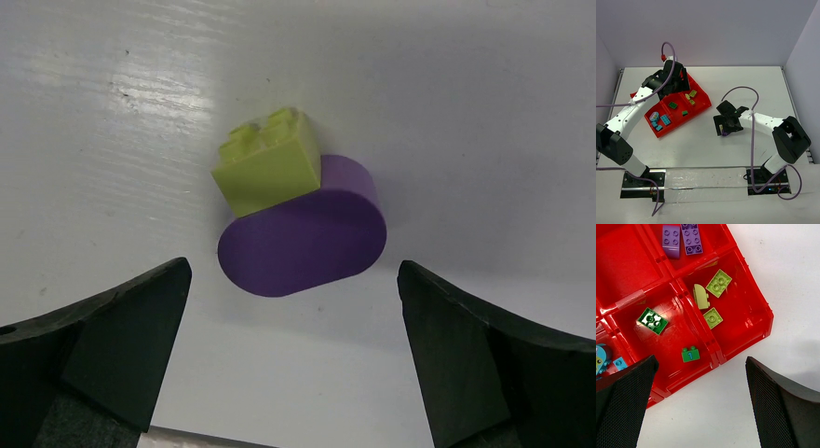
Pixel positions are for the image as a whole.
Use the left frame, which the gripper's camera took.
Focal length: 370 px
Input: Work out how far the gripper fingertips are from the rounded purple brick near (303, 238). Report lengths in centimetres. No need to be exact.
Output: About 2 centimetres from the rounded purple brick near (303, 238).
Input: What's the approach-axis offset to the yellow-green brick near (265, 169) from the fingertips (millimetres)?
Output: The yellow-green brick near (265, 169) is 8 millimetres ahead.
